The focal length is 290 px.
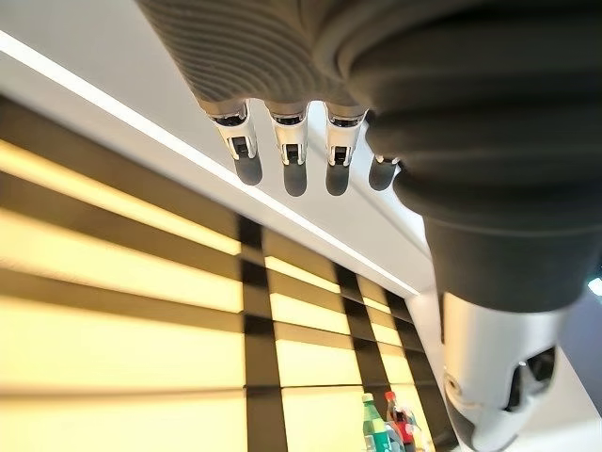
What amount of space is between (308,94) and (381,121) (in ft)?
0.10

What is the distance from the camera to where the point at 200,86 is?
0.09 metres

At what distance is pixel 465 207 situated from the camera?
6.7 centimetres

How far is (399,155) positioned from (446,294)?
0.05m

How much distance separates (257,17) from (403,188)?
0.175 ft

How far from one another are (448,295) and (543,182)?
46 mm

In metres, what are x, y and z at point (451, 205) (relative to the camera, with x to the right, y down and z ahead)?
(0.033, -0.009, 0.069)

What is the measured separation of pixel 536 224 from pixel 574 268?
2.6 centimetres

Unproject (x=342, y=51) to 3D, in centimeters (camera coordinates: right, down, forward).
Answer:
(0.7, -4.0, 6.2)

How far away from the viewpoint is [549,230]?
0.200ft

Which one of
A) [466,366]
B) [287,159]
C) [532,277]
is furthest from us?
[287,159]

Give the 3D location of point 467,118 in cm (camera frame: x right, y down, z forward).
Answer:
(3.1, -2.4, 5.8)

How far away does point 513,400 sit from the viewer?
0.11 metres

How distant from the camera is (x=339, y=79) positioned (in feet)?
0.23

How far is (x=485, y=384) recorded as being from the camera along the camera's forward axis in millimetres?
106

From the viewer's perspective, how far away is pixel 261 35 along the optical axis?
0.234 feet

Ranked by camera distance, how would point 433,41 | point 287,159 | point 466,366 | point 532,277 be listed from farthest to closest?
point 287,159
point 466,366
point 532,277
point 433,41

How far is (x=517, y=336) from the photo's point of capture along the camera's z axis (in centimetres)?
8.9

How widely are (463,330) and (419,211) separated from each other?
0.159 ft

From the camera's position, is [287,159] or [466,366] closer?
[466,366]

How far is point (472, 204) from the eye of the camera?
0.215ft

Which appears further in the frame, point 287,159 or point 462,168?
point 287,159

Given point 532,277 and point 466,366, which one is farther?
point 466,366
